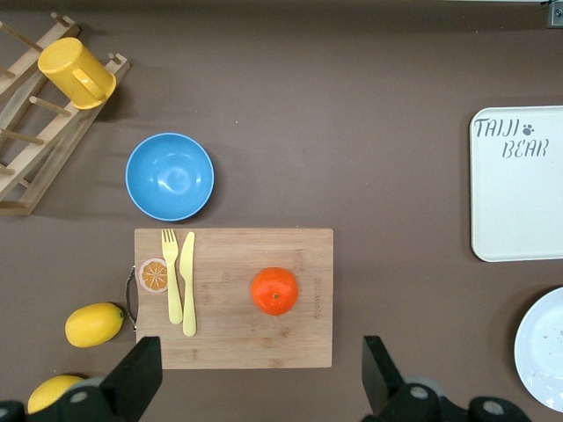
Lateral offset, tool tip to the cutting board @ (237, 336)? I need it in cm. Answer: left: 6.9 cm
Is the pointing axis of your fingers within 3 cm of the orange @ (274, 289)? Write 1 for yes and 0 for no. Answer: 0
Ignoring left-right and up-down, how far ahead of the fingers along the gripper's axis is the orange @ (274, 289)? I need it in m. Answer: 0.345 m
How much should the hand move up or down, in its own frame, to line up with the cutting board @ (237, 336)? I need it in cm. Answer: down: 17.9 cm
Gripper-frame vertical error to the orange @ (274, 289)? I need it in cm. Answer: down: 8.1 cm
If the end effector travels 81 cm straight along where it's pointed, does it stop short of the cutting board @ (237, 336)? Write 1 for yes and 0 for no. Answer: 0
